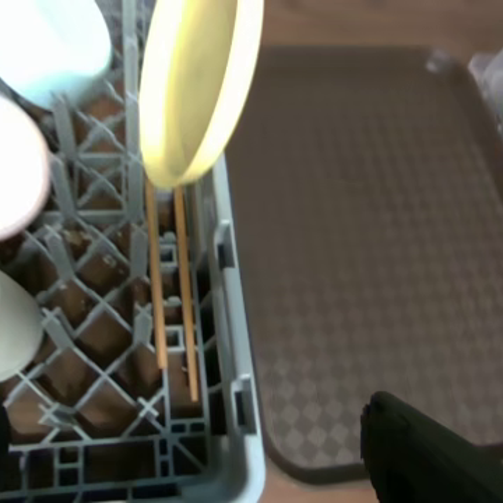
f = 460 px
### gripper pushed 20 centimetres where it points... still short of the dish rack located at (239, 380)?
no

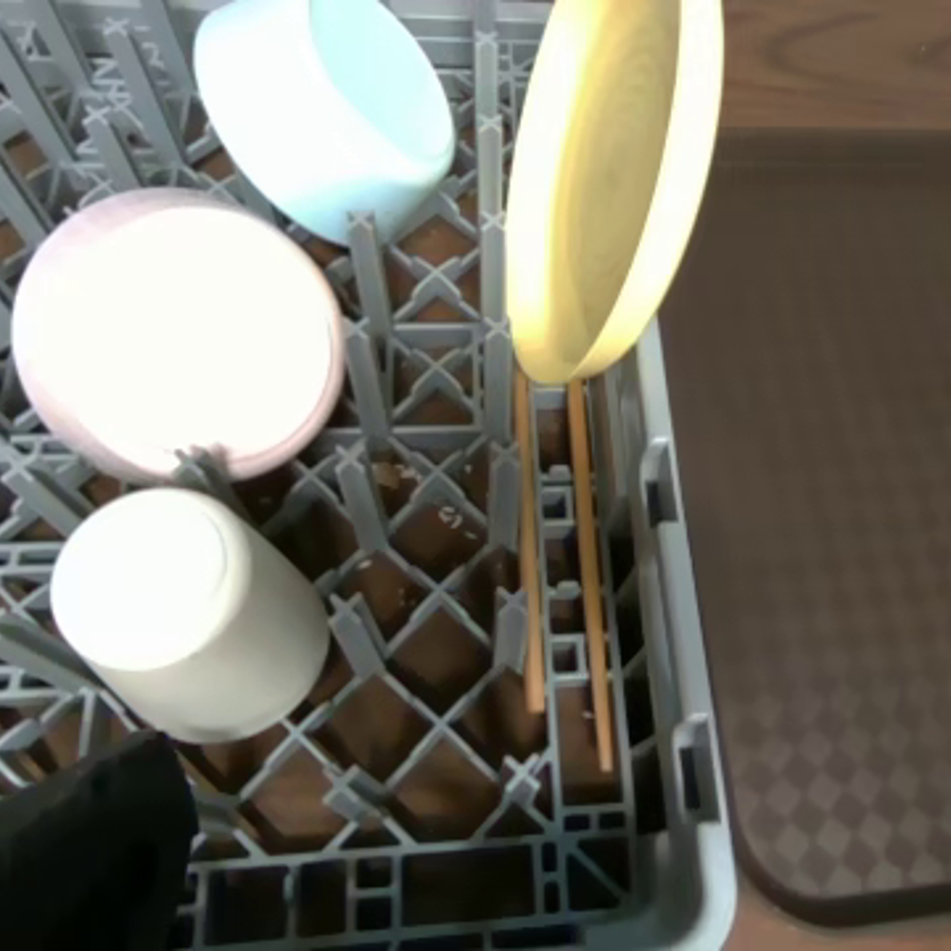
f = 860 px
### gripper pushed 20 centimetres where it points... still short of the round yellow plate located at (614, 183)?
yes

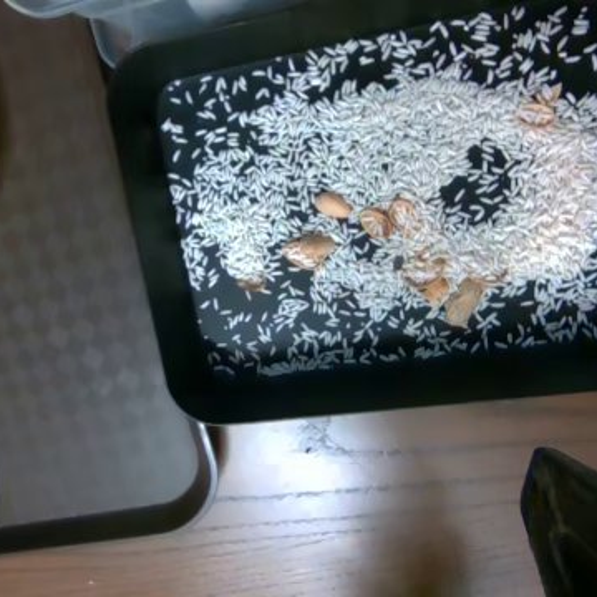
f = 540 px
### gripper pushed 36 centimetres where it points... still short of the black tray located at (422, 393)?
no

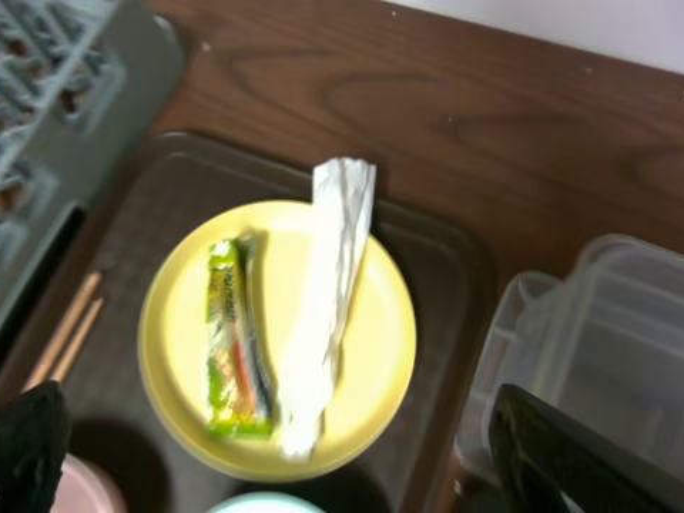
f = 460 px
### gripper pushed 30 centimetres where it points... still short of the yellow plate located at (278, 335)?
no

